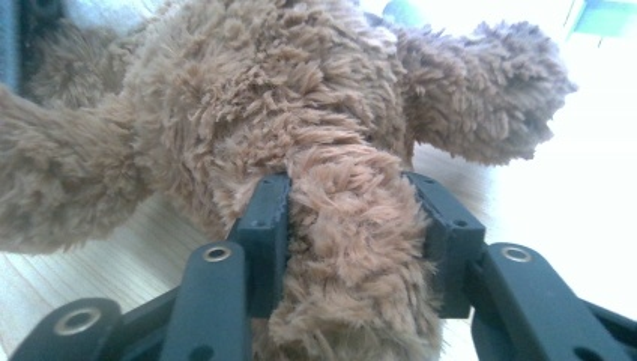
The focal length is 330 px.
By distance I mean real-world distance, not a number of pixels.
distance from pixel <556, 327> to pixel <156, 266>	17 cm
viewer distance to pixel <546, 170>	21 cm
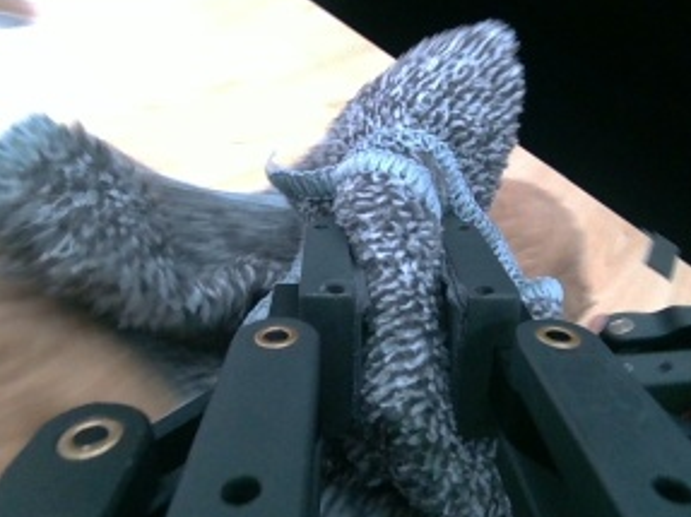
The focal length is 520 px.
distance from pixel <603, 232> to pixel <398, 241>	34 cm
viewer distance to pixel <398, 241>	10 cm
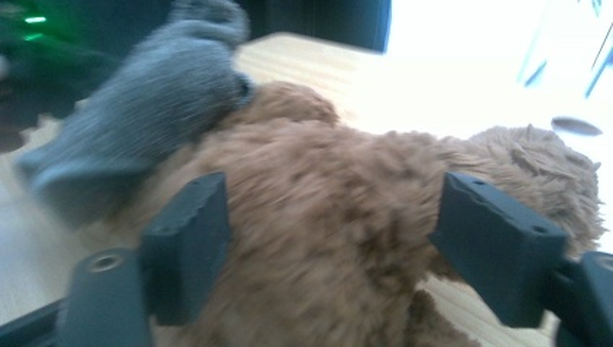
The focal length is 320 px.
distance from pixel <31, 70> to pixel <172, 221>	15 cm
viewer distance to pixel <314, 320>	10 cm
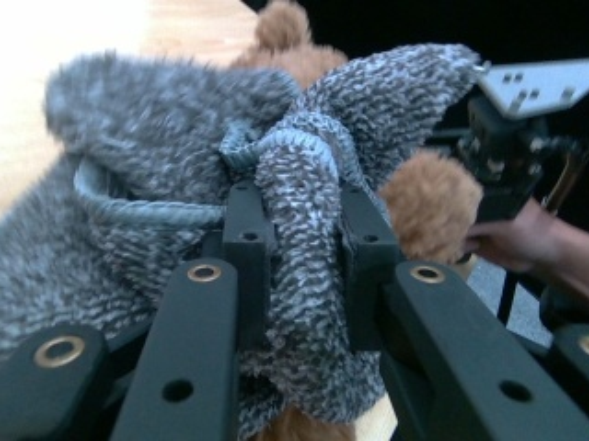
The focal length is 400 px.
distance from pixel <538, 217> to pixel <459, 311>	28 cm
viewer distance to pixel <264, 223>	9 cm
